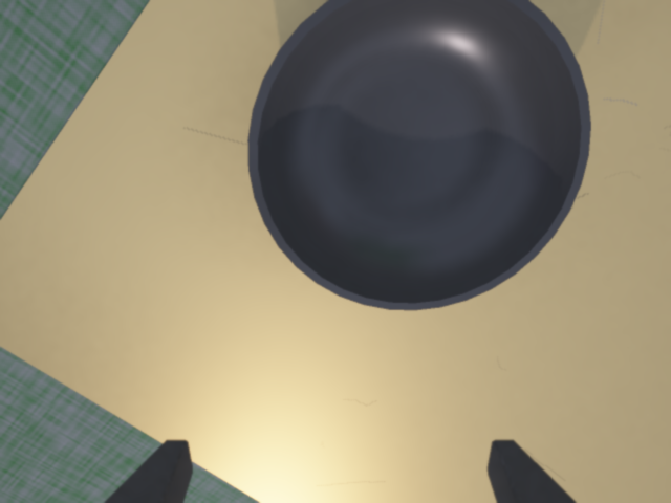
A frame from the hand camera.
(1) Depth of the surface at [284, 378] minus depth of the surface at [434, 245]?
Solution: ~35 millimeters.
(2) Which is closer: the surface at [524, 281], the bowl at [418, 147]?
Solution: The bowl at [418, 147].
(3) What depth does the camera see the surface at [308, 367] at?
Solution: ~219 millimeters.
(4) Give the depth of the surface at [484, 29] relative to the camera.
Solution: ~153 millimeters.
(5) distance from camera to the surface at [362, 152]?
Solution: ~177 millimeters.
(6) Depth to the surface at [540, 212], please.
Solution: ~168 millimeters.
